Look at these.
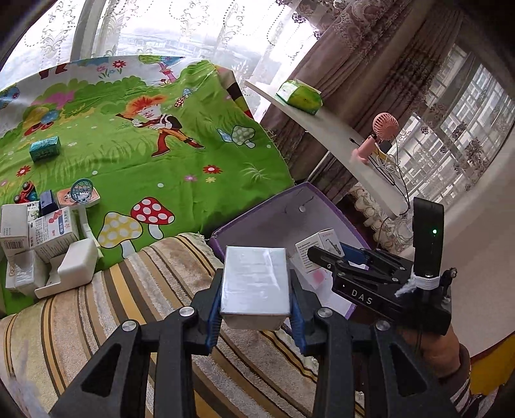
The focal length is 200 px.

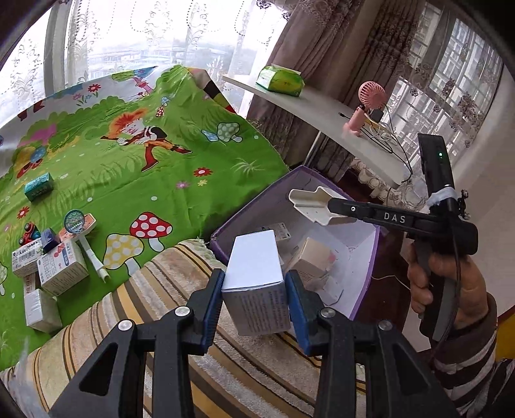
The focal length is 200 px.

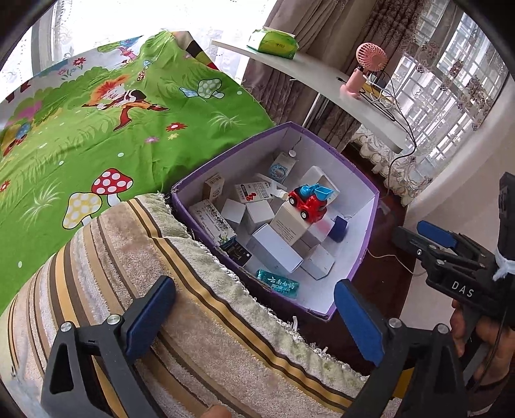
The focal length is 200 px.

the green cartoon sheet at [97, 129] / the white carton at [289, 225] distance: 39.0 cm
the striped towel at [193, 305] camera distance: 10.2 cm
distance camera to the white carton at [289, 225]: 28.6 cm
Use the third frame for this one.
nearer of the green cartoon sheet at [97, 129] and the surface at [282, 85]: The green cartoon sheet at [97, 129]
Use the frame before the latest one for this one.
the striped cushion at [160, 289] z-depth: 15.3 cm
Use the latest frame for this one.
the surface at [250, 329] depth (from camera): 10.5 cm
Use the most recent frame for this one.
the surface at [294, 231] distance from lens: 28.6 cm
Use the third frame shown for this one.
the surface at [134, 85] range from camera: 33.0 cm
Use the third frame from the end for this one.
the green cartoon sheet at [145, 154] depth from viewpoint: 31.0 cm
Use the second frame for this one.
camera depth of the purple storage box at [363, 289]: 28.4 cm
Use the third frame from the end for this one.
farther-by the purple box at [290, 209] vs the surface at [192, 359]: 42.2 cm
